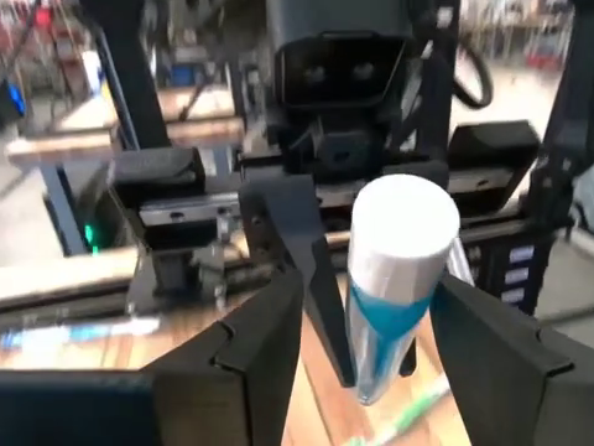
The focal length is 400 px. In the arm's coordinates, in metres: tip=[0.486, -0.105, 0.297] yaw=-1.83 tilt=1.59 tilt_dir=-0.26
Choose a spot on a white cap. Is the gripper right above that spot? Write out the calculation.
White cap: pixel (406, 216)
Where the gripper would land: (370, 340)
Offset right in the picture ≈ 0.007 m
Offset up in the picture ≈ -0.019 m, ignoring height (the point only appears above the landing spot because of the viewpoint)
Picture right, in the arm's axes = (cos(yaw), sin(yaw)) = (cos(-1.83), sin(-1.83)) = (-0.256, -0.967)
Picture up, in the arm's axes = (-sin(yaw), cos(yaw)) = (0.967, -0.256)
Move = offset right · picture right + offset up · picture up = 0.007 · (-0.256, -0.967) + (-0.019) · (0.967, -0.256) = (-0.020, -0.002) m
Target = tip + move = (0.486, -0.105) + (-0.020, -0.002) = (0.466, -0.107) m
Distance to move = √((-0.020)² + (-0.002)²) = 0.02010 m
Lined up (within 0.02 m)? 0.02010 ≥ 0.02, so no
